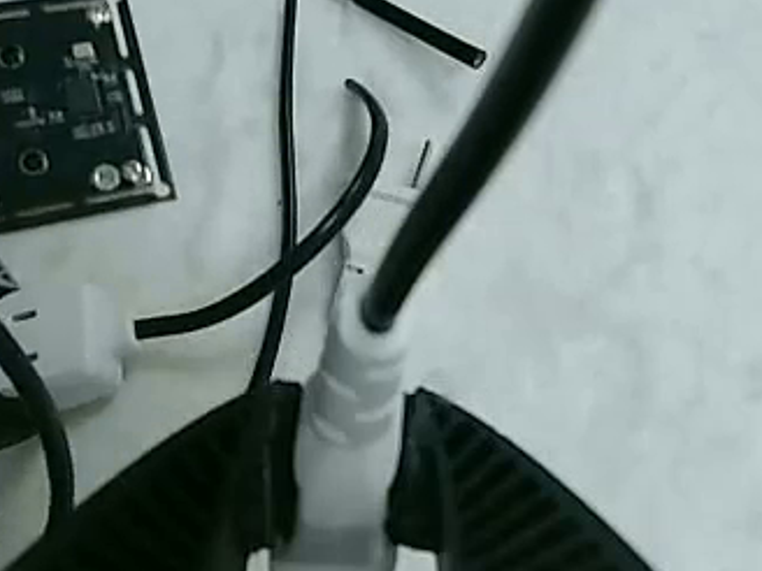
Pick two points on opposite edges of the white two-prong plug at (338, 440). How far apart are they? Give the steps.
Real size: about 1.3 cm
Endpoints: (296, 438), (400, 445)
Size in the image = sqrt((400 - 296)^2 + (445 - 438)^2) = 104 px
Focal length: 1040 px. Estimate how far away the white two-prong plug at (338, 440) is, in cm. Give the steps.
Distance from the camera = focal length * real size / size in the image = 1040 * 1.3 / 104 = 13.0 cm
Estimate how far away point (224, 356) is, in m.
0.28
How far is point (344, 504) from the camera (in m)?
0.13
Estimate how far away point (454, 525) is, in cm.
11.1
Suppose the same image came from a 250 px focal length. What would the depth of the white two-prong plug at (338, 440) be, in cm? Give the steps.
Distance from the camera = focal length * real size / size in the image = 250 * 1.3 / 104 = 3.1 cm
